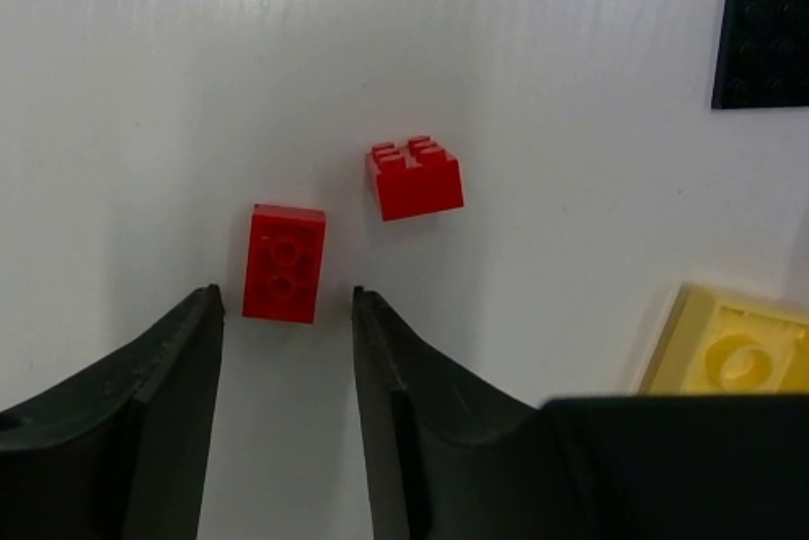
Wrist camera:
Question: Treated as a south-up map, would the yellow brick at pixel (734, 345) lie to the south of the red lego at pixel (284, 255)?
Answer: no

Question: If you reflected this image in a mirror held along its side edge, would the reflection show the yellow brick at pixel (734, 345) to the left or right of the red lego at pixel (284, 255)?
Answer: left

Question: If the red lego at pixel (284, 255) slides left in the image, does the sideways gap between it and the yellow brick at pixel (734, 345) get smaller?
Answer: no

